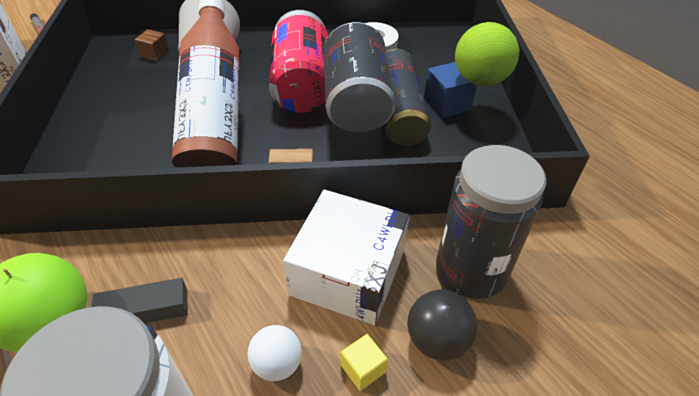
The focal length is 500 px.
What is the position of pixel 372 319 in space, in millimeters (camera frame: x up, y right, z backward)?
(-106, 20, -439)

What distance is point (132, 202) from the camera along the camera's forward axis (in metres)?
0.489

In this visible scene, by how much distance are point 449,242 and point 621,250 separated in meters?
0.199

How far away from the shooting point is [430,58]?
0.728 meters

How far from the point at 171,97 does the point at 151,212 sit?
21.8 centimetres

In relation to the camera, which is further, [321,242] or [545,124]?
[545,124]

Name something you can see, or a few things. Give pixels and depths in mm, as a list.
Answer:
- bottle [207, 92]: 527 mm
- cube [448, 91]: 608 mm
- ball [274, 353]: 385 mm

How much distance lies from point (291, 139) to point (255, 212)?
13.0 cm

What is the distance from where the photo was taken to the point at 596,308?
1.509 ft

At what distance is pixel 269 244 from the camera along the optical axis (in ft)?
1.655

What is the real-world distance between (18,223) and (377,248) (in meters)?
0.358

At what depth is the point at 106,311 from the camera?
0.290 m

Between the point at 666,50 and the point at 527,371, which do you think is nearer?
the point at 527,371

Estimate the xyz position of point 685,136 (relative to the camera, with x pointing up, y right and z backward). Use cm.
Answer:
(7.6, 41.4, -62.2)

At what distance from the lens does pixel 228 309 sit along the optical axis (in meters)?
0.455

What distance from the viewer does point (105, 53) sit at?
728 millimetres

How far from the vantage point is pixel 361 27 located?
0.566 m

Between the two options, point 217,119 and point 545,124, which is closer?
point 217,119
